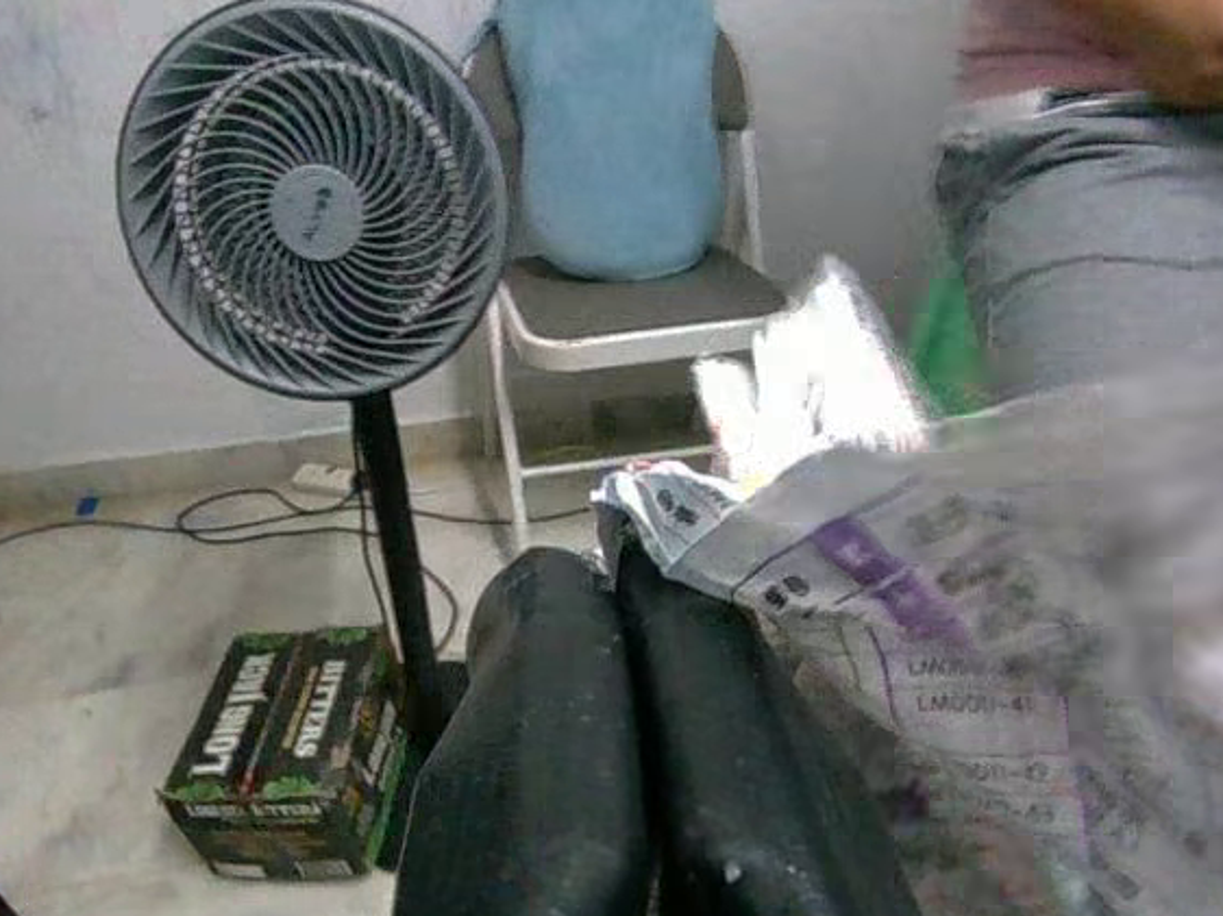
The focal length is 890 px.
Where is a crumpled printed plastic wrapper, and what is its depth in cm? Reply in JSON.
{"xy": [939, 612], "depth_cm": 8.4}
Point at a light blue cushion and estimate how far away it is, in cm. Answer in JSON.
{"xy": [612, 131], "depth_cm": 114.2}
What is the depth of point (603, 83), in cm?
113.2
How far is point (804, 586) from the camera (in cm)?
8.0
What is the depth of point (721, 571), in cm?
7.8
